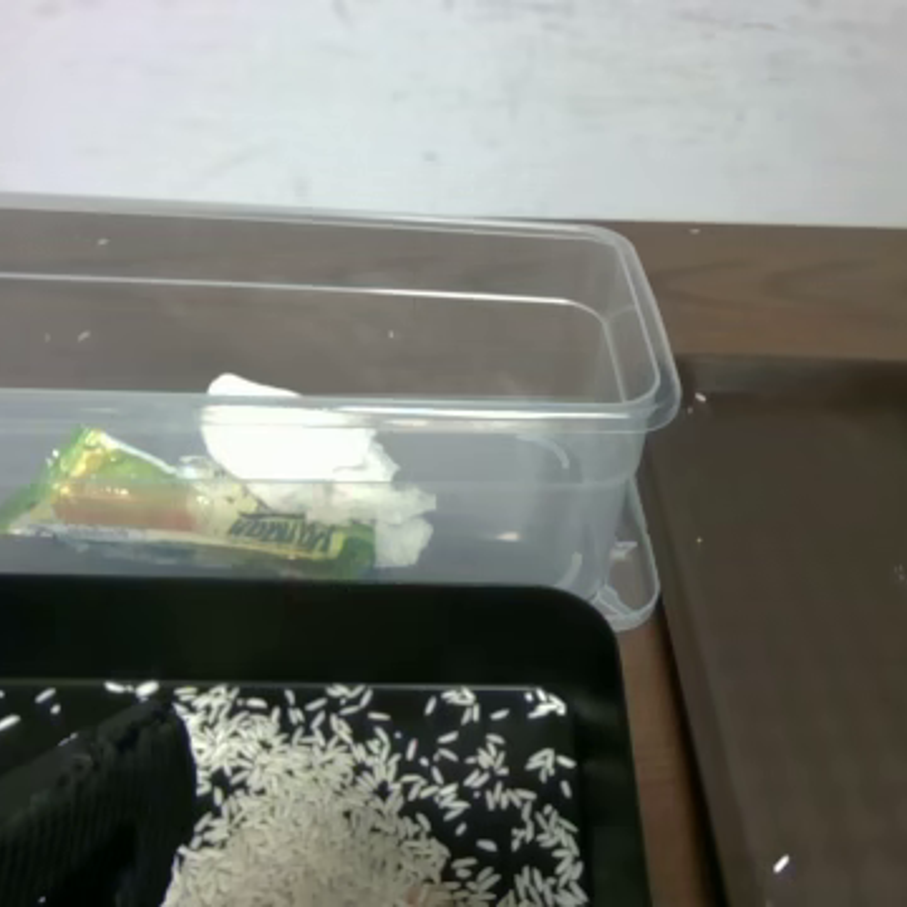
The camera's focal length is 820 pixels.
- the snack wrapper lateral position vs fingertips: Left 0.133 metres
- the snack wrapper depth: 0.251 metres
